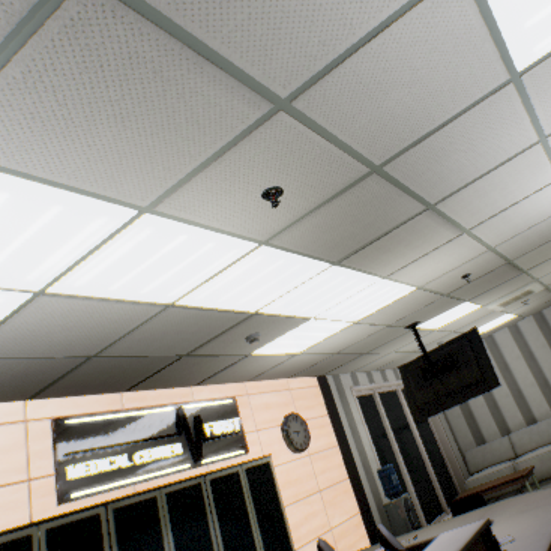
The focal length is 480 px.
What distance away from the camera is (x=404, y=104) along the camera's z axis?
247 centimetres

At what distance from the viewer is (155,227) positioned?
2937 millimetres

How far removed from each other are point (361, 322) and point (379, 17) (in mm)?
4892

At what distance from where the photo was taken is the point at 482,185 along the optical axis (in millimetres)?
3701

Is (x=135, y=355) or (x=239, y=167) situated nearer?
(x=239, y=167)

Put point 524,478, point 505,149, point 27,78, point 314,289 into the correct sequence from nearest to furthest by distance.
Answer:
point 27,78, point 505,149, point 314,289, point 524,478

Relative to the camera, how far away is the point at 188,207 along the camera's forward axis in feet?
9.32

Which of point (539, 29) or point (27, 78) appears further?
point (539, 29)

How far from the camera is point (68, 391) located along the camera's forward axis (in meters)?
5.18

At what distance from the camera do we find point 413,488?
9776mm

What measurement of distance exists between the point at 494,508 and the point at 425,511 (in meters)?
4.71

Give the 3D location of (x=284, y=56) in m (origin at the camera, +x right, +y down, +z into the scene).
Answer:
(0.04, -0.94, 1.97)

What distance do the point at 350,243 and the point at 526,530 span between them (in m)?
2.85

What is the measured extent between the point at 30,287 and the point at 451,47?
2.77 m

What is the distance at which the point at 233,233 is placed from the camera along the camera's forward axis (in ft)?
10.8

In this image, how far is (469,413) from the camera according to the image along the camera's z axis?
11.9 m

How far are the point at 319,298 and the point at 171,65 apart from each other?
3397 mm

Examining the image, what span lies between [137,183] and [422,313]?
18.2ft

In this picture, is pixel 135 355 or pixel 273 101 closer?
pixel 273 101

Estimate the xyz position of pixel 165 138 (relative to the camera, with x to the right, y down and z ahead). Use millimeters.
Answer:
(-496, -645, 2266)

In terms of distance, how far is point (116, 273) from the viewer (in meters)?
3.32

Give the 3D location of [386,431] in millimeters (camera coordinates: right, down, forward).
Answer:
(2344, 3149, 10148)

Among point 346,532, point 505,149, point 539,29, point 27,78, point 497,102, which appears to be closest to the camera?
point 27,78
